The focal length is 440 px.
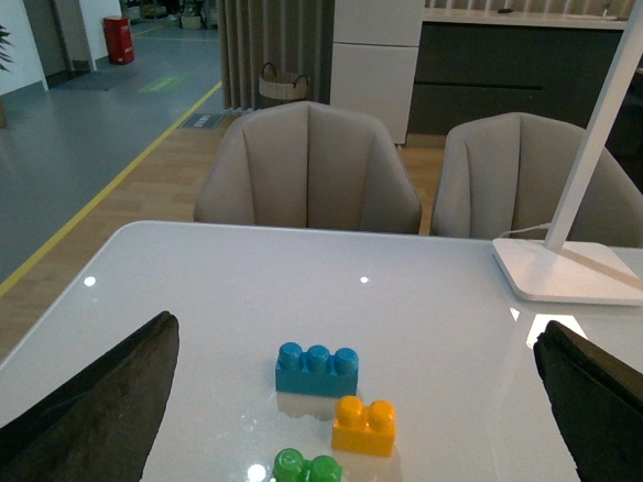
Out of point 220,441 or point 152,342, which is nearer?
point 152,342

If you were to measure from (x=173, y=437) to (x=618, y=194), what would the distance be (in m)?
0.951

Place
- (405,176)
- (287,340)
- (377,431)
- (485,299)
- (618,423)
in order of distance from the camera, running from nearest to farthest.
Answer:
(618,423) < (377,431) < (287,340) < (485,299) < (405,176)

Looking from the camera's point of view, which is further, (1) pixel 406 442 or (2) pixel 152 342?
(1) pixel 406 442

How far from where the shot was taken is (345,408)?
0.438 metres

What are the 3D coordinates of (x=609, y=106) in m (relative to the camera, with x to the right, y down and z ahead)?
(0.435, -0.204, 0.661)

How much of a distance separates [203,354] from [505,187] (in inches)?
28.92

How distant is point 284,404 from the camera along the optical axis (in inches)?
20.18

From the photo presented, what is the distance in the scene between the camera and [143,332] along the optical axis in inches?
3.44

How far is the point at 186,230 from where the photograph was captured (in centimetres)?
85.9

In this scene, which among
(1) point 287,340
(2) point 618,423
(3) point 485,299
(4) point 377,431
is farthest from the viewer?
(3) point 485,299

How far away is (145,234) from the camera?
0.840 metres

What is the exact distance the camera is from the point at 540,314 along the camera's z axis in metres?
0.680

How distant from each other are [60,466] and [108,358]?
21mm

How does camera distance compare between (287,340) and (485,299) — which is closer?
(287,340)

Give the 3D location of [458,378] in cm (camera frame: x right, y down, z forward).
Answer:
(17.3, 17.3, 55.5)

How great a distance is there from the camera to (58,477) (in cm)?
6.2

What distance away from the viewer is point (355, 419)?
436mm

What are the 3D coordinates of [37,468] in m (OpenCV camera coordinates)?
(-0.038, 0.031, 0.058)

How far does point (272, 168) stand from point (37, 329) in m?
0.529

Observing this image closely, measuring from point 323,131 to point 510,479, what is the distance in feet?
2.323

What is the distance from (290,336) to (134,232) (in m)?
0.423

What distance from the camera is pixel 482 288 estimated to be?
72.7 cm
